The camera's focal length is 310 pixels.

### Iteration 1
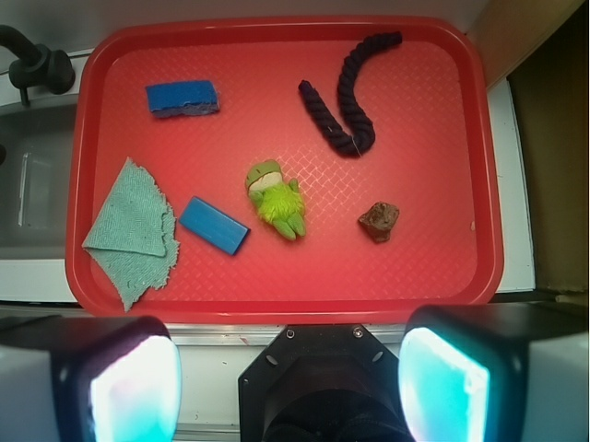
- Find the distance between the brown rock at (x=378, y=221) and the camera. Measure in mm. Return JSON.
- {"result_mm": 298}
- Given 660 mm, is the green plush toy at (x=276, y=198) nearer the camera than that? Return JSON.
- {"result": true}

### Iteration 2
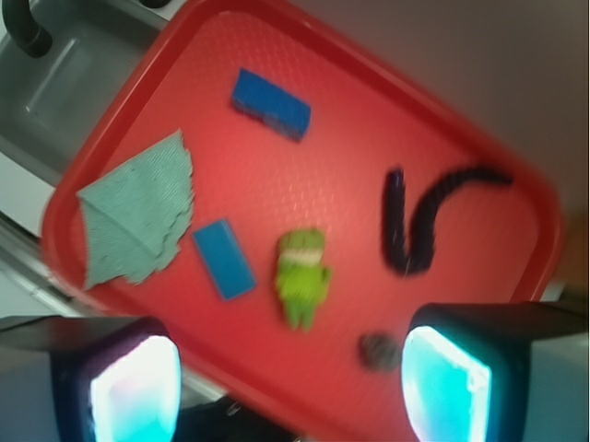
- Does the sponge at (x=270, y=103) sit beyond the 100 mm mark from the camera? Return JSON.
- {"result": true}
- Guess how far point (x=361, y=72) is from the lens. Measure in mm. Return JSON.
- {"result_mm": 293}
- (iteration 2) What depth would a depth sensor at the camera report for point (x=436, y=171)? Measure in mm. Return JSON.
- {"result_mm": 302}
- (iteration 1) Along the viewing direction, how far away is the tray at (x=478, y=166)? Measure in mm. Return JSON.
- {"result_mm": 307}
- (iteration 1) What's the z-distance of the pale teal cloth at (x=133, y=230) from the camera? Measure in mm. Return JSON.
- {"result_mm": 317}
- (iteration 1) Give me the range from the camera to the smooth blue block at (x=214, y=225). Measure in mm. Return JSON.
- {"result_mm": 307}
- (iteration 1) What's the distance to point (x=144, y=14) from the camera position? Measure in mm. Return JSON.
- {"result_mm": 317}
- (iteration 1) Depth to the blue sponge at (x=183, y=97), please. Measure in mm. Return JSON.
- {"result_mm": 312}
